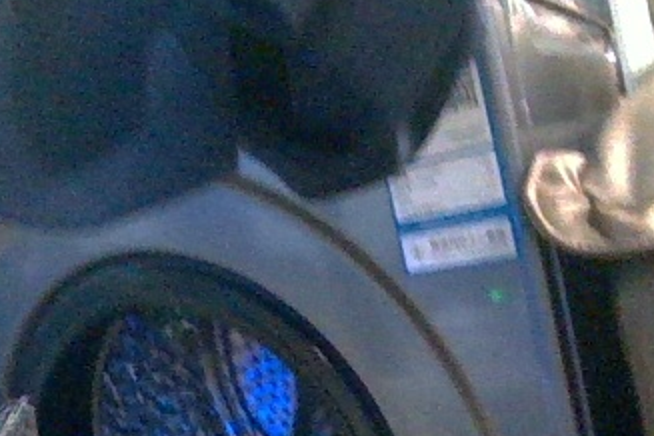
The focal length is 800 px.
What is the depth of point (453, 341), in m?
0.438
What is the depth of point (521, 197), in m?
0.403
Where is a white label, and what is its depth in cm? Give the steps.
Location: (453, 247)
Edges: (405, 254), (513, 235)
Size in pixels = √((513 − 405)² + (254 − 235)²) = 110 px
True size ≈ 6.0 cm
Distance = focal length × true size ÷ size in pixels = 800 × 6.0 ÷ 110 = 43.6 cm
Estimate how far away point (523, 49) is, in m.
0.437
